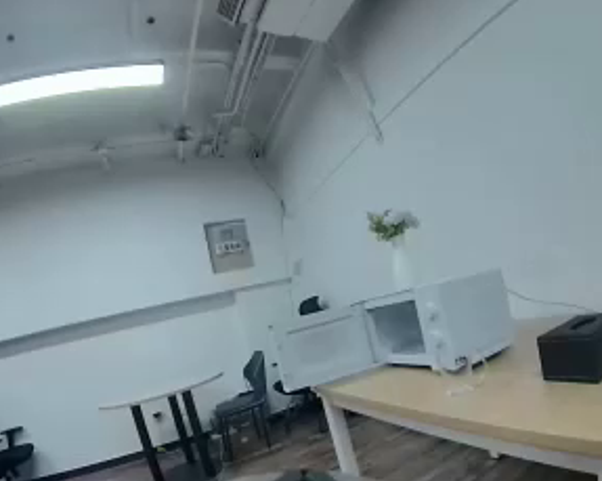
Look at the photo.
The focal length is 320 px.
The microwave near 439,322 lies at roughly 0.775m from the camera.
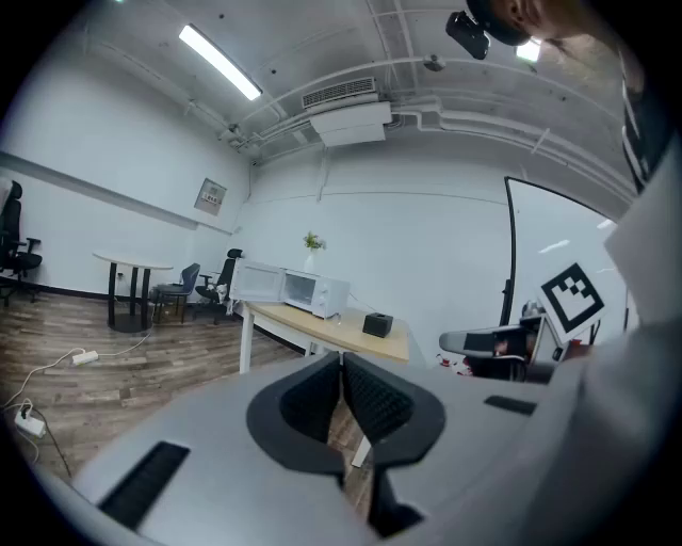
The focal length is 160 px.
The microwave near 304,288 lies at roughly 1.380m from the camera.
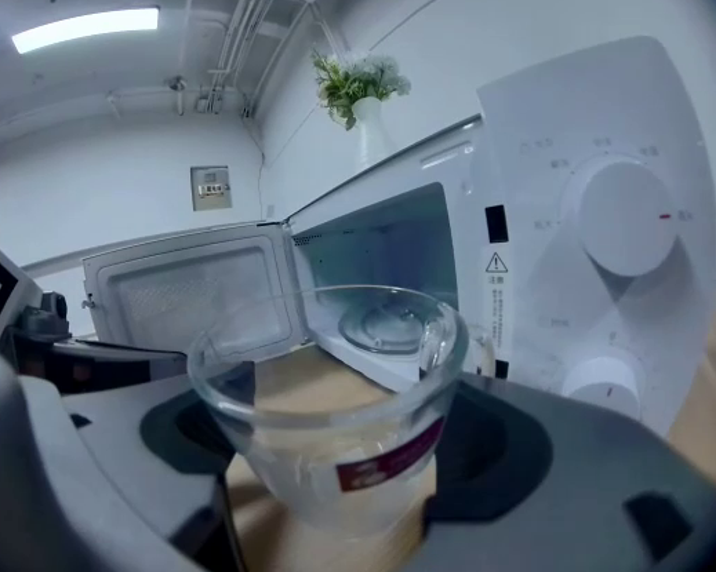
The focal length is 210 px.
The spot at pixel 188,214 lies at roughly 1.843m from the camera.
